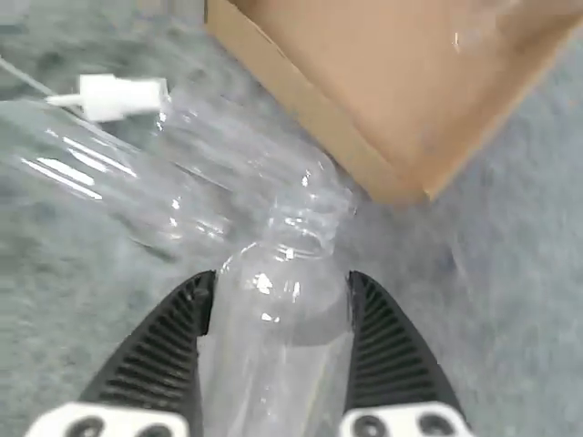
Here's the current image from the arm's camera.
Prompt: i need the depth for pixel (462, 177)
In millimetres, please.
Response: 283 millimetres

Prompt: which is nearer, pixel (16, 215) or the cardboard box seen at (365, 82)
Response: pixel (16, 215)

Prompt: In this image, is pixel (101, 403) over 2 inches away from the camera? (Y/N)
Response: Y

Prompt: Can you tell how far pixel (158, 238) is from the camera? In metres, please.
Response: 0.229 metres

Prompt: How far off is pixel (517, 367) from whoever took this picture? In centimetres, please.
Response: 27.6 centimetres

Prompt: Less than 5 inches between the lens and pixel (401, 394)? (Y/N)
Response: Y

